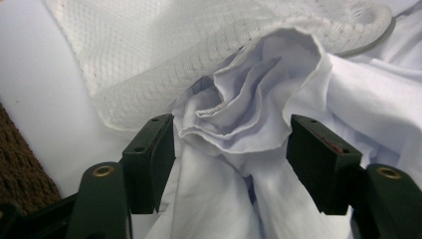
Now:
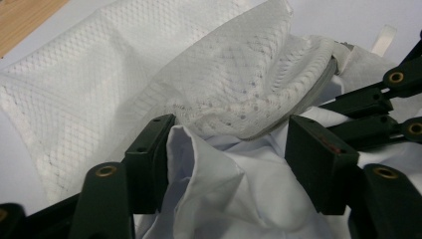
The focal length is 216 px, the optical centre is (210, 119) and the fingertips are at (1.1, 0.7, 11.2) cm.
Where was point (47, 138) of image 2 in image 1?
[94, 51]
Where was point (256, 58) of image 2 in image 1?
out of view
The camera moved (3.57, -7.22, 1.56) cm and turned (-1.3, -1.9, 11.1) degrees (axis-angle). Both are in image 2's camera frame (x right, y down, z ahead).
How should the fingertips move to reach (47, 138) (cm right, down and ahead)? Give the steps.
In image 1: (94, 51)
Lens distortion: small
With the camera's turn undone = (94, 51) rotated by (1.3, 1.9, -11.1) degrees = (91, 70)
Disparity in y = 70 - 138 = -68 px
Pixels from centre = 70 - 119 = -49 px
Depth = (focal length × move down - pixels from centre × move ahead) / disparity = (216 × (-7.22) - (-49) × 1.56) / (-68) = (-1559.52 - (-76.44)) / (-68) = -1483.08 / (-68) = 21.8 cm
Right of the camera ≈ -16.6 cm
Down from the camera ≈ 2.0 cm
Offset = (right, down, depth) - fingertips = (-16.6, 2.0, 21.8) - (1.1, 0.7, 11.2) = (-17.7, 1.3, 10.6) cm
Would closing now pinch that exact spot? no
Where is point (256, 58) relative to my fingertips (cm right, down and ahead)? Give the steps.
In image 1: out of view, so can't triangulate
Depth by eye ≈ 11.9 cm
Right of the camera = (x - centre x) × depth / focal length = (256 - 210) × 11.9 / 216 = 2.5 cm
Down from the camera = (y - centre y) × depth / focal length = (58 - 119) × 11.9 / 216 = -3.4 cm
Offset = (right, down, depth) - fingertips = (2.5, -3.4, 11.9) - (1.1, 0.7, 11.2) = (1.4, -4.1, 0.7) cm
Would closing now pinch that exact spot? no
